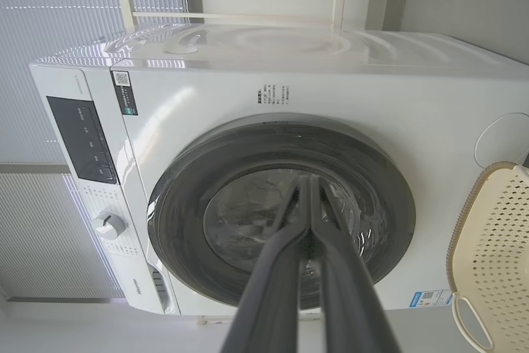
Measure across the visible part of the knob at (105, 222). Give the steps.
True span ~ 5.3 cm
Edge pixels: (98, 215), (118, 235)
Span in pixels = sqrt((118 - 98)**2 + (235 - 215)**2) = 28 px
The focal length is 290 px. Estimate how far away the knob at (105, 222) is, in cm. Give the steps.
Distance = focal length * true span / span in pixels = 290 * 5.3 / 28 = 54.9 cm
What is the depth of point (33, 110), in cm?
147.1
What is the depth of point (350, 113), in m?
0.46
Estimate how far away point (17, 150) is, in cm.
157.3
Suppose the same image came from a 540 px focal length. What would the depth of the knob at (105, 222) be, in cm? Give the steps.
Distance = focal length * true span / span in pixels = 540 * 5.3 / 28 = 102.2 cm
